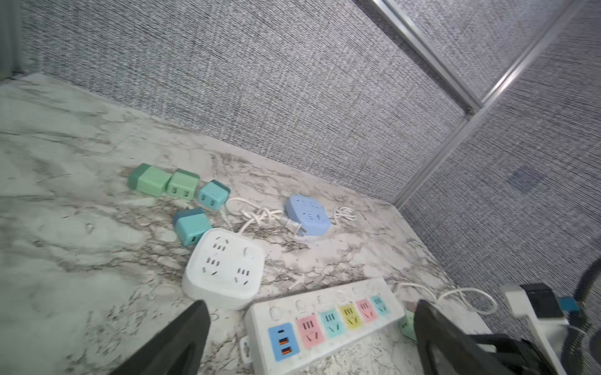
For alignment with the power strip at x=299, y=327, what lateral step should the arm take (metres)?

Left by 0.010 metres

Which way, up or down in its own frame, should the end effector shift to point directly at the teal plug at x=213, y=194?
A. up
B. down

B

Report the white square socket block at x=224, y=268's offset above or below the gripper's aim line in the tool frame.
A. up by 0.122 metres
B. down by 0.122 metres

B

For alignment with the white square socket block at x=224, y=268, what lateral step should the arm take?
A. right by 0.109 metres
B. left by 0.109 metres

B

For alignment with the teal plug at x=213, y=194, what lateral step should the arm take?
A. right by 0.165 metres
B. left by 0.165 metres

B

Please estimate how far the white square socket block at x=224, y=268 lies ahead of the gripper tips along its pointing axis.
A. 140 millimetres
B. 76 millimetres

A

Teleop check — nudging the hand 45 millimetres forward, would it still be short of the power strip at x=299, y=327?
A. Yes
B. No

A

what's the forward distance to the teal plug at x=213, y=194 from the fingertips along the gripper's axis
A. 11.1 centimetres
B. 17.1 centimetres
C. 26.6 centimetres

C

